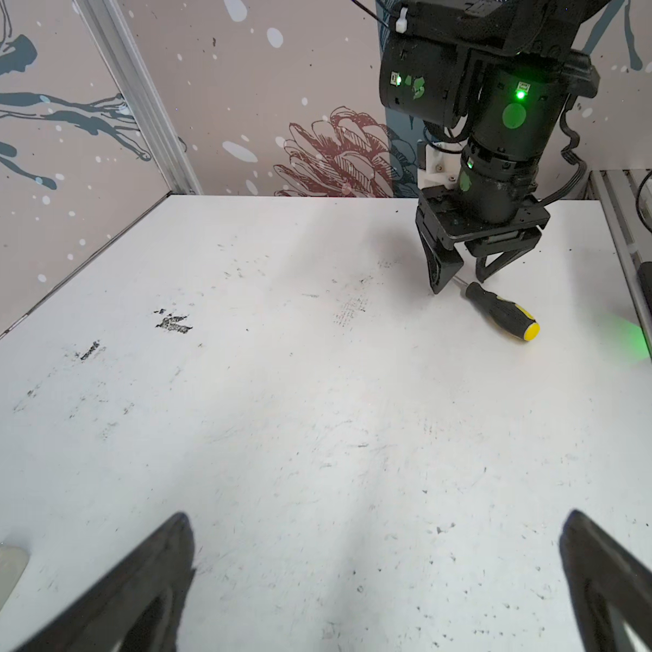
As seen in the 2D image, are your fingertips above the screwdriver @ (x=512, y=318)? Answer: No.
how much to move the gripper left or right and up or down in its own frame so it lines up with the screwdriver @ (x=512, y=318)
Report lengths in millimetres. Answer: Move the gripper 129 millimetres right and 64 millimetres down.
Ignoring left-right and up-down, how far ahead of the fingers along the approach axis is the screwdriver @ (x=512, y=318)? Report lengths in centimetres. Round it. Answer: The screwdriver @ (x=512, y=318) is 24 centimetres ahead.
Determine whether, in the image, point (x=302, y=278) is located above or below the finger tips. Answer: Point (x=302, y=278) appears above the finger tips in the image.
